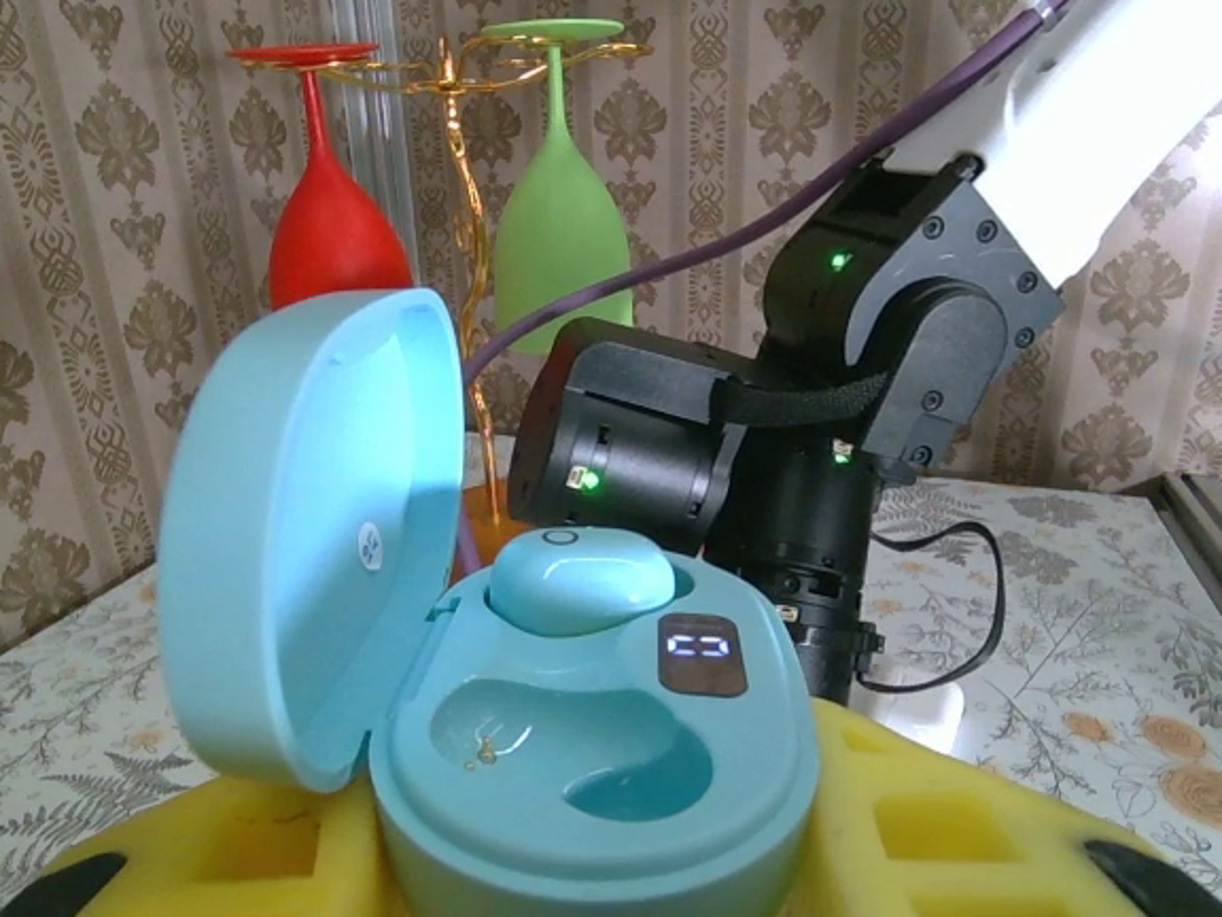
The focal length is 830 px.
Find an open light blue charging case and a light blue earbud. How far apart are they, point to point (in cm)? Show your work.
Open light blue charging case: at (603, 760), depth ≈ 7.2 cm
Light blue earbud: at (575, 578), depth ≈ 8.8 cm
Difference across the image ≈ 1.4 cm
Depth difference = 8.8 - 7.2 = 1.6 cm
Distance = √(difference across the image² + depth difference²) = √(1.4² + 1.6²) = 2.1 cm
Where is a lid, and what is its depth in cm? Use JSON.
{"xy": [304, 525], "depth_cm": 7.1}
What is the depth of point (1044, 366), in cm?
69.8
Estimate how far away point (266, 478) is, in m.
0.053
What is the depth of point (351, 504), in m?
0.082
